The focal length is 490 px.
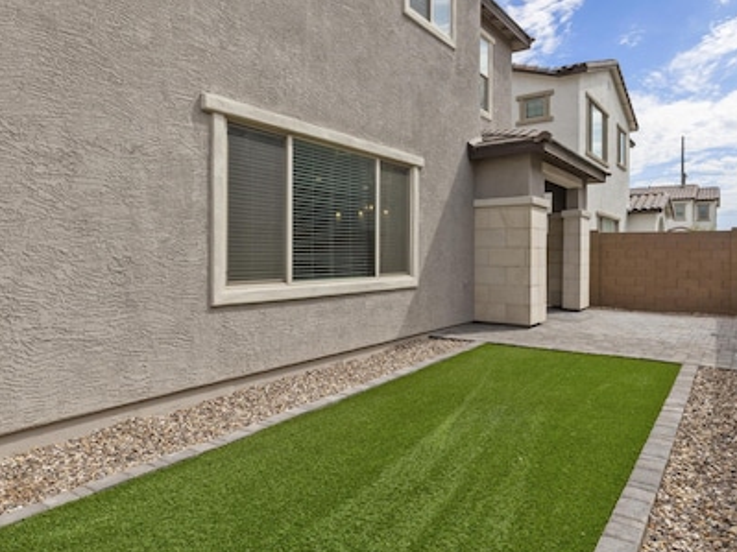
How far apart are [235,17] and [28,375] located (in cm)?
418

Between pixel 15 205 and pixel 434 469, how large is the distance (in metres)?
3.85

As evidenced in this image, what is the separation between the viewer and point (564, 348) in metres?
7.80

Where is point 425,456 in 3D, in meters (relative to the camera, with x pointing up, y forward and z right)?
(-1.45, 3.98, 0.47)

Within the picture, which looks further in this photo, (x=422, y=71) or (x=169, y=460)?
(x=422, y=71)

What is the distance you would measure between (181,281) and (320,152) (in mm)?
2674

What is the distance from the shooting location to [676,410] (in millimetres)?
4903

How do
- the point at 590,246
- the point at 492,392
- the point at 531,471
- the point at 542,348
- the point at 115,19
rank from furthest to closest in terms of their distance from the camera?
the point at 590,246 → the point at 542,348 → the point at 492,392 → the point at 115,19 → the point at 531,471

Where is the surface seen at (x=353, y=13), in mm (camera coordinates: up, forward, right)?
(3891, 7130, -207)

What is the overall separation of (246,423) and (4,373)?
6.59 feet

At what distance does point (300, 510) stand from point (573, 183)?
11219 millimetres

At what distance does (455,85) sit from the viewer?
9.61m

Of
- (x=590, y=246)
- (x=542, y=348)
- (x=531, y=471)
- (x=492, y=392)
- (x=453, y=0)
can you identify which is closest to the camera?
(x=531, y=471)

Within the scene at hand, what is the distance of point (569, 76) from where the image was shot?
641 inches

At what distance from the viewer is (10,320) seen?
3.92 m

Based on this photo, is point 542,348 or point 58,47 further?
point 542,348

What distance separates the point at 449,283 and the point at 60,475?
7.06 metres

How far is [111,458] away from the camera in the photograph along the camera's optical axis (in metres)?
4.05

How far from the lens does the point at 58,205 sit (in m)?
4.13

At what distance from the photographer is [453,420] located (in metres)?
4.80

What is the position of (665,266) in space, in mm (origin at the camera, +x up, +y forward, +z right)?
(263, 12871, 7967)

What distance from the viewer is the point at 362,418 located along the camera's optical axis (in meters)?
4.90
